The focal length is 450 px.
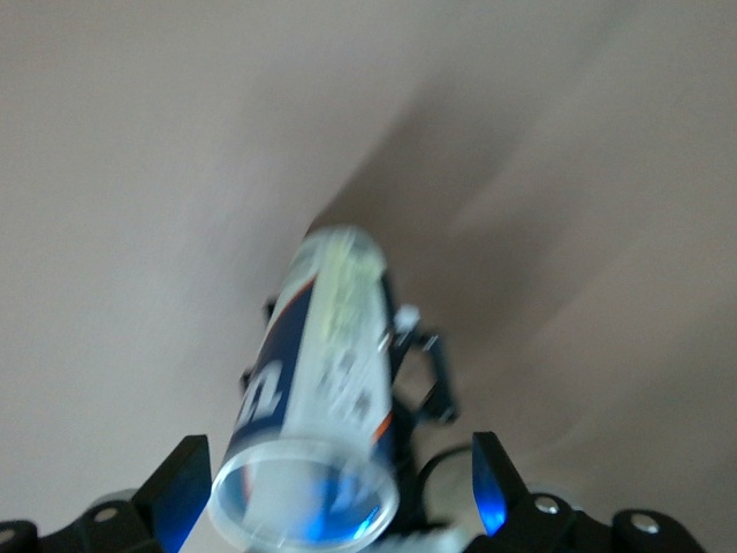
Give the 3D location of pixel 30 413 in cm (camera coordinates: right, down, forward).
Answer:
(-35.2, 13.9, 45.6)

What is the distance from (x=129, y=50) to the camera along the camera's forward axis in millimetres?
283

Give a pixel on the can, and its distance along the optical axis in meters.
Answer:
[347, 271], 0.281 meters

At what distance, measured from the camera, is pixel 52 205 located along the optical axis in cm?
33.8

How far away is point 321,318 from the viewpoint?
0.768 ft

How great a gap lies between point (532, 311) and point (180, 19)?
1.120ft

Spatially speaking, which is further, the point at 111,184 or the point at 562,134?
the point at 111,184

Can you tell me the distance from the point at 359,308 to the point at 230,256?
157mm

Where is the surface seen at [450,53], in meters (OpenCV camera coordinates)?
(0.051, -0.144, 0.283)

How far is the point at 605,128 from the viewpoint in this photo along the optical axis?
0.306m

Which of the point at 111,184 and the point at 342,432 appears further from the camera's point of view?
the point at 111,184

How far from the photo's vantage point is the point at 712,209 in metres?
0.337

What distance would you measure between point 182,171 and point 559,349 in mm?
354

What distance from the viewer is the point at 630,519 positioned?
97 mm

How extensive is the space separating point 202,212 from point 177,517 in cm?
25.9

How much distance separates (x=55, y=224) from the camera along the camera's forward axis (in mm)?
346

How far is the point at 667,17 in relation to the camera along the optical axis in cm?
27.2

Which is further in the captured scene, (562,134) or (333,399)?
(562,134)
